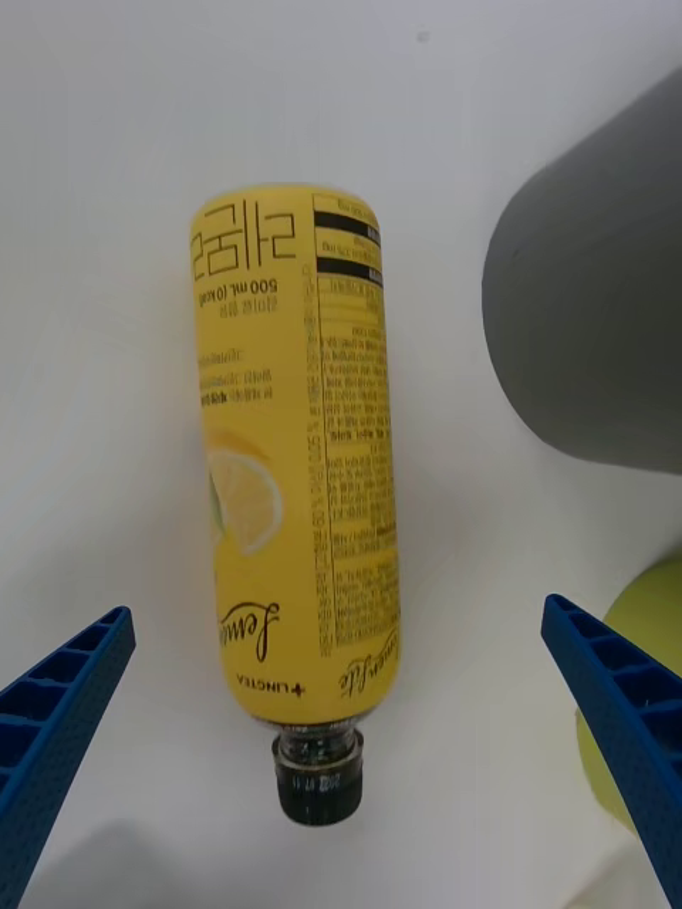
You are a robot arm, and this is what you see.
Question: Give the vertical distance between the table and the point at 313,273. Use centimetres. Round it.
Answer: About 6 centimetres.

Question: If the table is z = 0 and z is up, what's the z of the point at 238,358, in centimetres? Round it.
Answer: About 5 centimetres.

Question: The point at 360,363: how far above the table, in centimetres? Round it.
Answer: About 6 centimetres.

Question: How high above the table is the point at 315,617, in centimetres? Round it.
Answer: About 6 centimetres.

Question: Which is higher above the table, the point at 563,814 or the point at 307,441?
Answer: The point at 307,441.

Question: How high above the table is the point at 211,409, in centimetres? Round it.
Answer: About 4 centimetres.

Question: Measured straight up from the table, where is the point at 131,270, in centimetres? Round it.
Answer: About 0 centimetres.

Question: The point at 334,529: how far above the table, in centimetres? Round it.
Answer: About 6 centimetres.

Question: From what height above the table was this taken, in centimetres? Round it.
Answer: About 21 centimetres.

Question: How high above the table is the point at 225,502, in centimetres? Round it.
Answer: About 4 centimetres.

